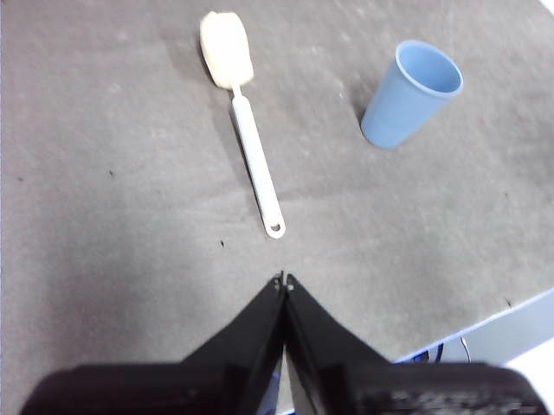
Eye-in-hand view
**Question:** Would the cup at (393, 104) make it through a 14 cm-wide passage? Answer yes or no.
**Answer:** yes

